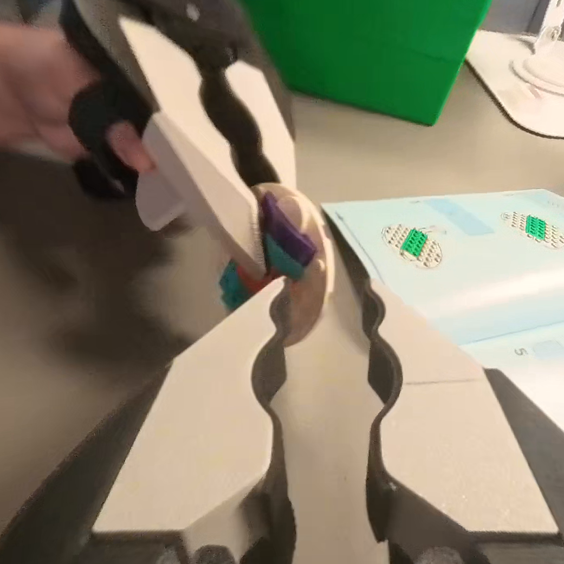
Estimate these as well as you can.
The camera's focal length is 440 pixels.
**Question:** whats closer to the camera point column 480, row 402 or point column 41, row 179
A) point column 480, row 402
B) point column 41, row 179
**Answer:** A

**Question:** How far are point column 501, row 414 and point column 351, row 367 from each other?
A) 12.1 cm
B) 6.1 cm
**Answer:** A

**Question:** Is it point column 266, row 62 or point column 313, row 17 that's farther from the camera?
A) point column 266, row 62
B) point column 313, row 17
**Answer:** B

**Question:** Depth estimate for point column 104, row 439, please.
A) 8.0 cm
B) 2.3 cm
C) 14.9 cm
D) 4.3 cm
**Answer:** A

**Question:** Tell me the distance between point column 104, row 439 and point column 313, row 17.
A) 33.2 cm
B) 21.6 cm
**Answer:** A

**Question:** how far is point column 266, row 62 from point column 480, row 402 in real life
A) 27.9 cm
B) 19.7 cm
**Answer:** B

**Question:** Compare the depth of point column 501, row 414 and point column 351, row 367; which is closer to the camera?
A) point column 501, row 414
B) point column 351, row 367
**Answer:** A

